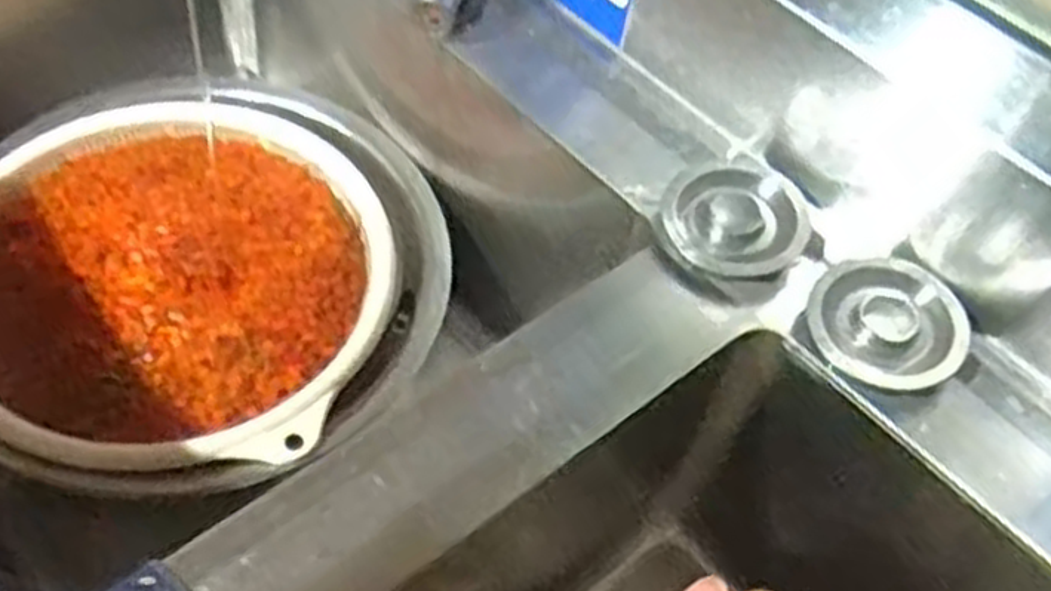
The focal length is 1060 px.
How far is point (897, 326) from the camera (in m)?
0.57
